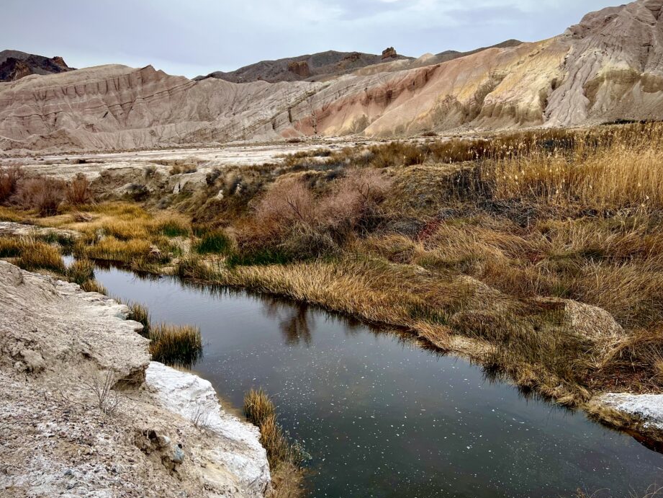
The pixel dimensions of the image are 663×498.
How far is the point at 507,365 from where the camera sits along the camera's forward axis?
17.2ft

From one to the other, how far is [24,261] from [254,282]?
4.94m

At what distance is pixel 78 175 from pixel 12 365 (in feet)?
58.5

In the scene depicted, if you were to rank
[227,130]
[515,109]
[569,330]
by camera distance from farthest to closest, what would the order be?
[227,130]
[515,109]
[569,330]

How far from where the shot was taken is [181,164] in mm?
20523

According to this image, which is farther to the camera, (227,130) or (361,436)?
(227,130)

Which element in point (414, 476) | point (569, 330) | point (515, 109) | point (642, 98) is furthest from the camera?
point (515, 109)

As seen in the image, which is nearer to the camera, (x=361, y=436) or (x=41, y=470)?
(x=41, y=470)

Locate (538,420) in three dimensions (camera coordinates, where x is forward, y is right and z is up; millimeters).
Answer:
(4348, 2044, -1692)

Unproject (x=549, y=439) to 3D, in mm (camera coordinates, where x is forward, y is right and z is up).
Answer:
(4049, 2010, -1748)

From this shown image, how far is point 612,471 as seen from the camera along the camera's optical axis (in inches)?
142

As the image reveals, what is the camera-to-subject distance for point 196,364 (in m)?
5.86

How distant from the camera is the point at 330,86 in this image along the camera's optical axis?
77.7 metres

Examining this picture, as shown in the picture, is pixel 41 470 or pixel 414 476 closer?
pixel 41 470

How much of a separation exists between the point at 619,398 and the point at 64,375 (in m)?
5.07

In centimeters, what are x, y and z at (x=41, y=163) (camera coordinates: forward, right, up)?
(2550, -1638, 486)

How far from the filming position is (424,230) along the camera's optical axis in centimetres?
951

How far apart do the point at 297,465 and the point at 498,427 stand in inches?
76.7

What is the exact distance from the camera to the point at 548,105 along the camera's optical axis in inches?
1736

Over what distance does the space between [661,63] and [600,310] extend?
4969 centimetres

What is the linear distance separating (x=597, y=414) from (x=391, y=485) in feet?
7.56

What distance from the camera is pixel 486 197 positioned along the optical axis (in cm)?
1015

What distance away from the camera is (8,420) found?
257cm
